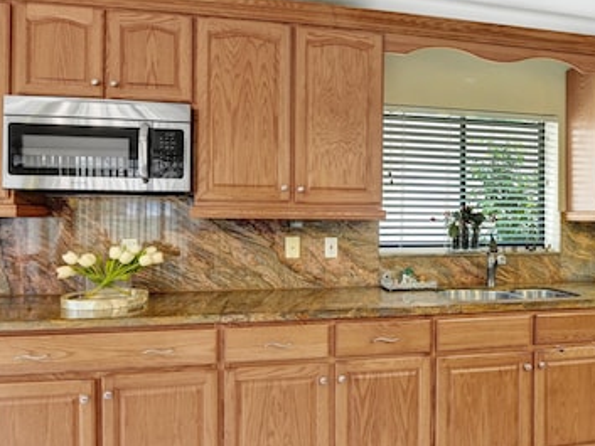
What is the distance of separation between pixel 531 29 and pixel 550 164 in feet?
2.97

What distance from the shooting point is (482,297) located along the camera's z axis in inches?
121

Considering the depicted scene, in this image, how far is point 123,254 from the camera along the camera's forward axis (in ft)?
8.21

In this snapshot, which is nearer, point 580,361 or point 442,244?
point 580,361

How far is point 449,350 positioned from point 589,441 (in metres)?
0.91

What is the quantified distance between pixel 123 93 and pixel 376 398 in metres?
1.78

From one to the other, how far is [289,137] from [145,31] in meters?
0.80

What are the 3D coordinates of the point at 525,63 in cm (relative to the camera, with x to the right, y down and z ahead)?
(142, -100, 335)

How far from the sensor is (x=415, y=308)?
2467 millimetres

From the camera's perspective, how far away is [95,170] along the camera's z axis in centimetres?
260

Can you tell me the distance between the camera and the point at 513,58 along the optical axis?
295 centimetres

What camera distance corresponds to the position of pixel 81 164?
2.59 m

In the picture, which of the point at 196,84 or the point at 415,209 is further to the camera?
the point at 415,209

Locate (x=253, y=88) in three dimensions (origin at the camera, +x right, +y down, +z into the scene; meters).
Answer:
(-0.20, -0.64, 2.71)

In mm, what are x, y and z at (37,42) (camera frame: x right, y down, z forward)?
(-1121, -790, 2602)

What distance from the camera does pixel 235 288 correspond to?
9.92 feet

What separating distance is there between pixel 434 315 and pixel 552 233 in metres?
1.38

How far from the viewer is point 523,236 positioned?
3407 millimetres

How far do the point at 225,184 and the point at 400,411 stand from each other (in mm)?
1323

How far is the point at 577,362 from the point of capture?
2.63 m

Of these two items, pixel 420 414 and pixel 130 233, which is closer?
pixel 420 414
